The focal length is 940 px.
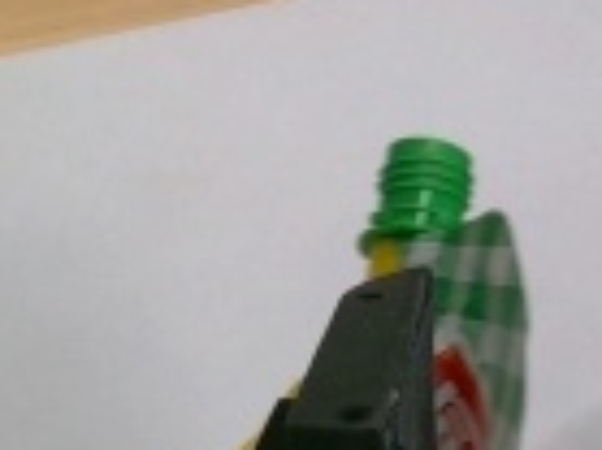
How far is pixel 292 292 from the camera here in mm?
370

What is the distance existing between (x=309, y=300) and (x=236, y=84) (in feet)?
0.37

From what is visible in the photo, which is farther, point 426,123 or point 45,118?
point 426,123

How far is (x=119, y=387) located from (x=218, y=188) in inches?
3.94

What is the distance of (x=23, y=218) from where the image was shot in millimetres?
355

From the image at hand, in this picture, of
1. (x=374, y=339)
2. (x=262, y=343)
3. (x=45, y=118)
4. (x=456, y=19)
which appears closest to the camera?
(x=374, y=339)

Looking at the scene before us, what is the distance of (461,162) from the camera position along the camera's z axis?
0.531 feet

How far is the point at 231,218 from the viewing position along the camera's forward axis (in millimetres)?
384

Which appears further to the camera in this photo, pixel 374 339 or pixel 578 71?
pixel 578 71

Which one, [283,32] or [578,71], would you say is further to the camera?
[578,71]

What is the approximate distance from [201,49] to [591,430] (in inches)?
9.30

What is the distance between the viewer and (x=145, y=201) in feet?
1.24

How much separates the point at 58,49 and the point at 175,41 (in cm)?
5.0

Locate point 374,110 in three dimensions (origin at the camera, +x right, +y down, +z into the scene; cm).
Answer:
(3.6, -5.3, 45.0)

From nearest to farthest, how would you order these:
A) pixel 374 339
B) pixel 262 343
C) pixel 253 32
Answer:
pixel 374 339 → pixel 262 343 → pixel 253 32

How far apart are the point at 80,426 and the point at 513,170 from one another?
0.800ft

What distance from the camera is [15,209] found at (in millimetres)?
356

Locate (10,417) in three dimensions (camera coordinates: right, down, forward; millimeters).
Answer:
(-87, 60, 306)

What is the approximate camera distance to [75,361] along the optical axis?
325 mm

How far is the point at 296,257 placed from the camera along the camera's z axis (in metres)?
0.38

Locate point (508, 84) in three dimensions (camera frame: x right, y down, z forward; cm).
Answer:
(11.1, -7.5, 49.8)

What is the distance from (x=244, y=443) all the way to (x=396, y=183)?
0.18 meters

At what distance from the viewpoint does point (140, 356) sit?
0.33 meters
